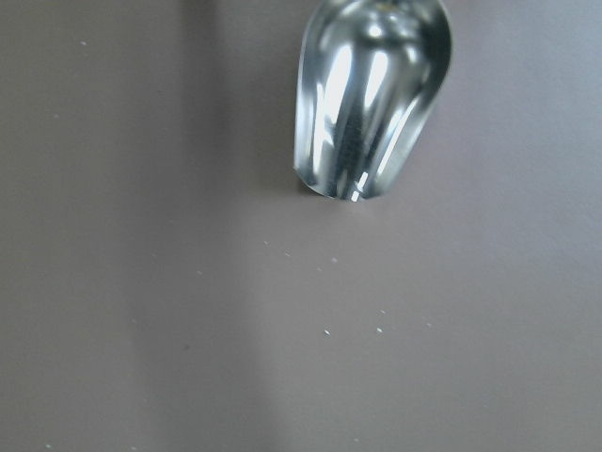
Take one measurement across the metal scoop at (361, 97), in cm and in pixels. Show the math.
Physical size ≈ 9.1 cm
Endpoints: (297, 94), (432, 102)
Size in pixels = √((432 - 297)² + (102 - 94)²) = 135 px
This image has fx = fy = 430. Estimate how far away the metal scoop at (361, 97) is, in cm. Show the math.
Depth = focal length · physical size / size in pixels = 430 · 9.1 / 135 = 29.0 cm
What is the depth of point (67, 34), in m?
0.32
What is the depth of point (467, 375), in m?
0.33
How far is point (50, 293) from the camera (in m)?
0.33
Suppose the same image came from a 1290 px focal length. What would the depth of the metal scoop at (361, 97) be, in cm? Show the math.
Depth = focal length · physical size / size in pixels = 1290 · 9.1 / 135 = 87.0 cm
